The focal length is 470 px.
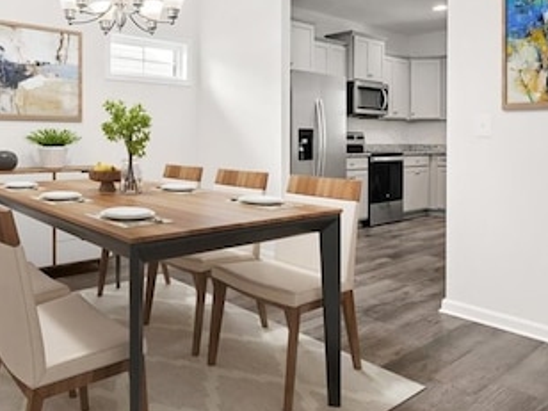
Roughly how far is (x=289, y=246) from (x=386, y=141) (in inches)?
209

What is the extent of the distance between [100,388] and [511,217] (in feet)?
8.12

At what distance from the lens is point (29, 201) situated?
200 centimetres

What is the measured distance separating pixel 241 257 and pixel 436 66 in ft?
19.4

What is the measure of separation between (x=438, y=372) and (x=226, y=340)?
1007mm

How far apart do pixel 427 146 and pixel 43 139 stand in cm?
560

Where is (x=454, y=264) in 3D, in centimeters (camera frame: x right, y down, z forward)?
(108, 34, 341)

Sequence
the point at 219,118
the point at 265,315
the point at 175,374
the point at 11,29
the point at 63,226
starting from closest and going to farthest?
the point at 63,226, the point at 175,374, the point at 265,315, the point at 11,29, the point at 219,118

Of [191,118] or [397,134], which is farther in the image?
[397,134]

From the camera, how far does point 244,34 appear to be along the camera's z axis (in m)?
4.51

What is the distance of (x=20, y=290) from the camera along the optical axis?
118cm

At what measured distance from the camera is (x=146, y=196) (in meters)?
2.38

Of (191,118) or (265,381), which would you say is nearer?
(265,381)

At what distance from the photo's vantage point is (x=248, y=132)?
4.61 m

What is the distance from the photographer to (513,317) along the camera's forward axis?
10.6ft

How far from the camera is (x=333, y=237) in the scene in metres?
2.04

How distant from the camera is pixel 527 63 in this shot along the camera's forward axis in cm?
296

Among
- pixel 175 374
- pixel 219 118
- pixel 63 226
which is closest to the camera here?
pixel 63 226

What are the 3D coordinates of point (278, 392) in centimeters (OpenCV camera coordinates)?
(-1, 79, 221)

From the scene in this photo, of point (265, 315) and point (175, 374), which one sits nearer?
point (175, 374)

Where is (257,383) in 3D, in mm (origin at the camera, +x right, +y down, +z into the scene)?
(-105, 779, 2271)

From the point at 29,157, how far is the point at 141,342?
2.93m

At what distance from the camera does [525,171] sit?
3.07 metres
